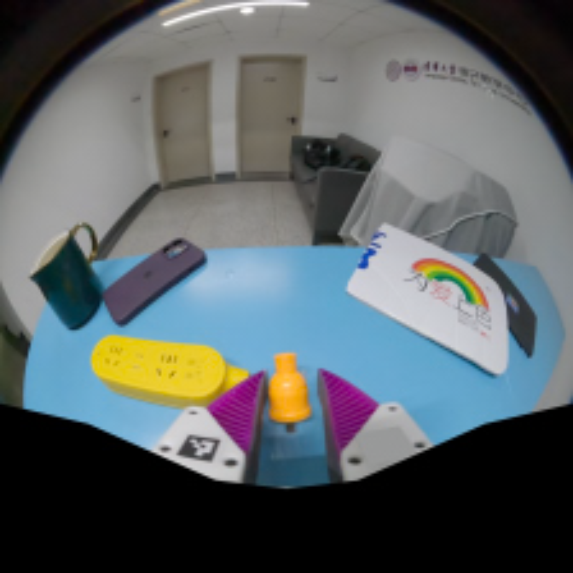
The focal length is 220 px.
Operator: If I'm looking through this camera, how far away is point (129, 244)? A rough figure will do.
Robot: ~186 centimeters.
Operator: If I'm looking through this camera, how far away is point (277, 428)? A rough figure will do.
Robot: ~16 centimeters.
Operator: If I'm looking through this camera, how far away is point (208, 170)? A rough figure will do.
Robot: ~295 centimeters.
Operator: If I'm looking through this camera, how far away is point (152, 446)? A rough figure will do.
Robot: ~13 centimeters.
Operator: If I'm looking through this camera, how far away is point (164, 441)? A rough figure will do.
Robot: ~7 centimeters.
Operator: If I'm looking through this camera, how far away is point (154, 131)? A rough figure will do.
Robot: ~221 centimeters.
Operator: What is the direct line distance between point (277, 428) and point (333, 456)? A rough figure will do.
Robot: ~10 centimeters.
